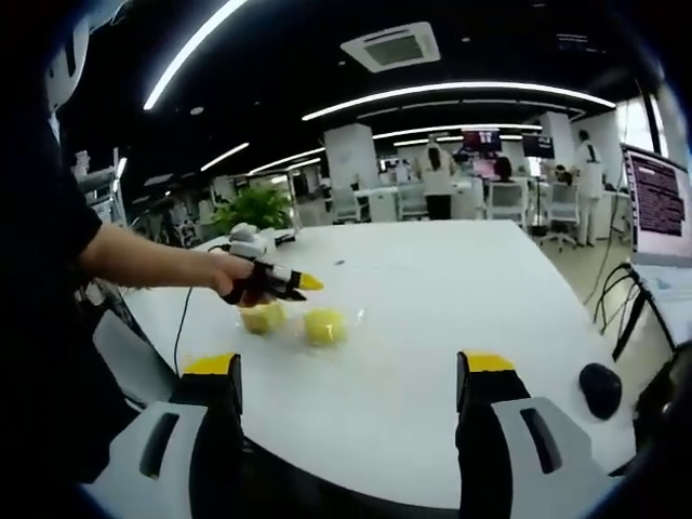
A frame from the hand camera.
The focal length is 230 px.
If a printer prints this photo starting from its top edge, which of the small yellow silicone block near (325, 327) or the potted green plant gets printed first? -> The potted green plant.
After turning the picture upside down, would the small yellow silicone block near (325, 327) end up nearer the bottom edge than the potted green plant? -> No.
